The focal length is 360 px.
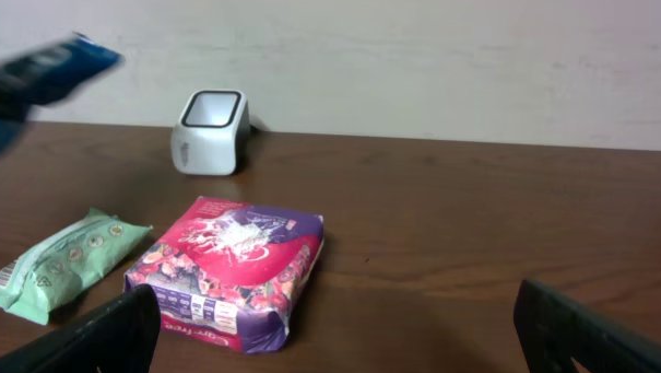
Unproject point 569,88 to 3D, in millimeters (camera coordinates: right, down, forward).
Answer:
(354, -145, 518)

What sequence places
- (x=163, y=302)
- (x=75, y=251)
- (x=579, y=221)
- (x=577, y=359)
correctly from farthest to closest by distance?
(x=579, y=221)
(x=75, y=251)
(x=163, y=302)
(x=577, y=359)

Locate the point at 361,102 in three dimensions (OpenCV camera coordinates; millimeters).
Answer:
(49, -135, 567)

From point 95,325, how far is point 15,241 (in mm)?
418

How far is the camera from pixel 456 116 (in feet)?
1.839

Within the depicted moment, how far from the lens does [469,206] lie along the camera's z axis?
0.424m

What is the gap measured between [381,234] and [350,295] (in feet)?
0.303

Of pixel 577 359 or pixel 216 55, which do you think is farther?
pixel 216 55

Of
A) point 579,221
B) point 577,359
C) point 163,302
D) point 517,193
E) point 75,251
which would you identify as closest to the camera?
point 577,359

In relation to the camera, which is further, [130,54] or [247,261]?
[130,54]

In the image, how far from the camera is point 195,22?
53.4 cm

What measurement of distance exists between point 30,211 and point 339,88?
440mm

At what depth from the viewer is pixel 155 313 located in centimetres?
9.1

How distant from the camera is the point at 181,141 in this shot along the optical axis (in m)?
0.463

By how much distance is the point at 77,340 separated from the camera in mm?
68

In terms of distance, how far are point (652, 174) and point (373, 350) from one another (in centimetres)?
49.1

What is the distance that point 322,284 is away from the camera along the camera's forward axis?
32.1 cm

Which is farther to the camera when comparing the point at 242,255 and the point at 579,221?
the point at 579,221

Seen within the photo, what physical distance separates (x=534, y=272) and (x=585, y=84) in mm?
345

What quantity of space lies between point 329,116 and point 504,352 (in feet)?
1.391

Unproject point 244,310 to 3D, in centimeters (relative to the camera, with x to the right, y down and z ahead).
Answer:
(-5.8, 8.3, 23.8)

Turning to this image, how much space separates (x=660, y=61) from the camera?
1.596 feet

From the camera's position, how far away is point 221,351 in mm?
265
